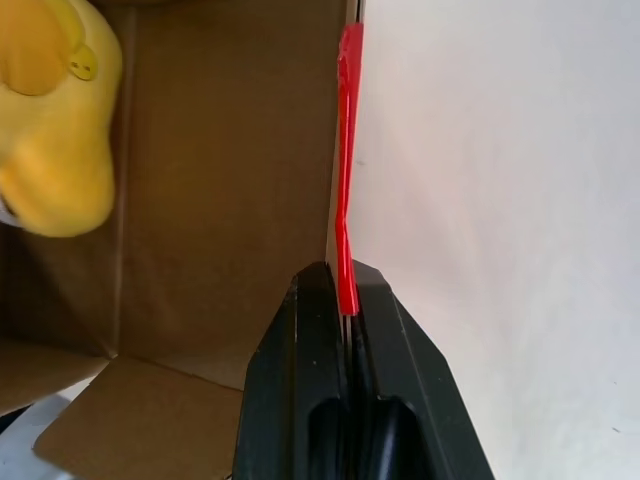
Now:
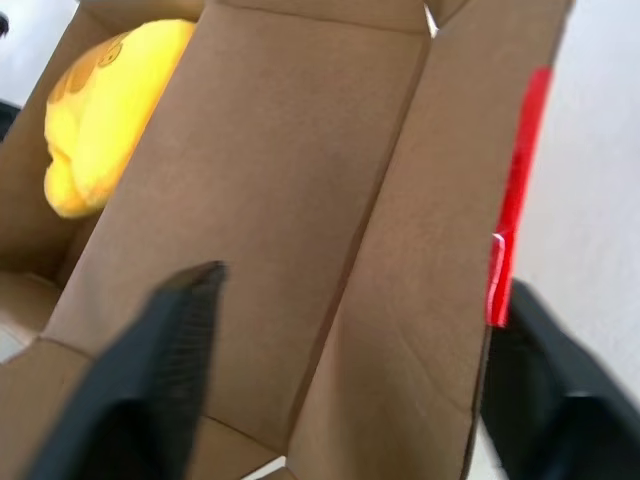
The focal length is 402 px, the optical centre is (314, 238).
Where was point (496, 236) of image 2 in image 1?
moved
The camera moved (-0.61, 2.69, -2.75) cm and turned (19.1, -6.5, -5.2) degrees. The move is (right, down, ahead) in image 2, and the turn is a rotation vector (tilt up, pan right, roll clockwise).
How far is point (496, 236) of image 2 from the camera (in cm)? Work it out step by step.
Same point in image 1: it moved, so can't triangulate
Depth ≈ 5.7 cm
